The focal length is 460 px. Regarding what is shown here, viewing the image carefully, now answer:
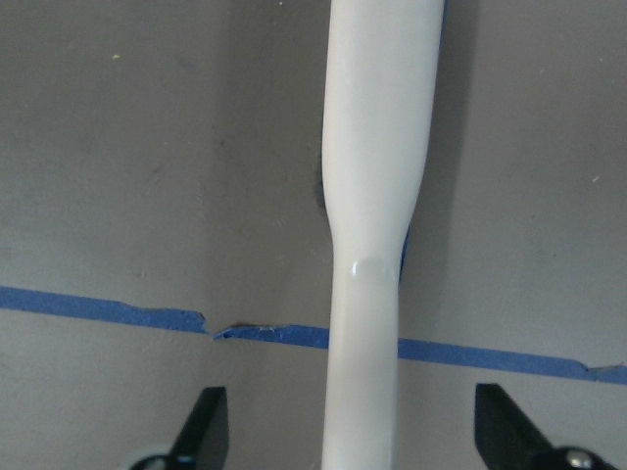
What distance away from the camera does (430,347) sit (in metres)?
0.22

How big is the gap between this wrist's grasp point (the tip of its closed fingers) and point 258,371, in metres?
0.07

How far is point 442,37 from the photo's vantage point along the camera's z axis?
0.679 feet

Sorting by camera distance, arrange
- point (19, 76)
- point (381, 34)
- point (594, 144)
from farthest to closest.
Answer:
point (594, 144)
point (19, 76)
point (381, 34)

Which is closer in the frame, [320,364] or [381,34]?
[381,34]

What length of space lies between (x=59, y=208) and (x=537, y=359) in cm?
23.6

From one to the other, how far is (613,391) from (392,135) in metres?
0.18

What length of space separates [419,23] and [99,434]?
0.22m

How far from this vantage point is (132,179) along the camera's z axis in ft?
0.66

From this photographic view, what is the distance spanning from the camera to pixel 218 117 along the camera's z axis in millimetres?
203

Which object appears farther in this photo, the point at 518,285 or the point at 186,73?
the point at 518,285

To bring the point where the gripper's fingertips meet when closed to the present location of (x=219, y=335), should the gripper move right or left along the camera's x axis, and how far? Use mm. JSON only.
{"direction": "left", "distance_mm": 56}

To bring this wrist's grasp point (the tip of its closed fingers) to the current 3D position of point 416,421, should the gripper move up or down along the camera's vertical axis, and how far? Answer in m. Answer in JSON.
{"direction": "down", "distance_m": 0.033}

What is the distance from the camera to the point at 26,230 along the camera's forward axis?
0.20 metres

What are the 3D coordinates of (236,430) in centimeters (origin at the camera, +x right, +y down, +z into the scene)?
(-3.7, 9.2, 21.6)

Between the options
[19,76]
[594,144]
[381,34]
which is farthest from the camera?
[594,144]

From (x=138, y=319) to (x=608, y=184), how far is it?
232 millimetres

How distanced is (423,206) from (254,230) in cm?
8.0

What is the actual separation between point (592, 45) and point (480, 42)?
54mm

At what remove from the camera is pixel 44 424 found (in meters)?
0.21

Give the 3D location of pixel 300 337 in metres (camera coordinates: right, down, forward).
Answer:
(-0.007, 0.047, 0.215)

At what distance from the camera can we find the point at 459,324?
220 millimetres

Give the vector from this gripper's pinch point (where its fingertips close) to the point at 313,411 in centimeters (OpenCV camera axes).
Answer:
(-1.3, 2.6, 5.8)

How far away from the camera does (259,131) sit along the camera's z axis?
0.671 feet

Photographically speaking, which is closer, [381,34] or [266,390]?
[381,34]

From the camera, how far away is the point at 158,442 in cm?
21.4

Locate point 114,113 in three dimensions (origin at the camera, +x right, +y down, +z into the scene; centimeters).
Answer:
(-8.8, -5.4, 19.9)
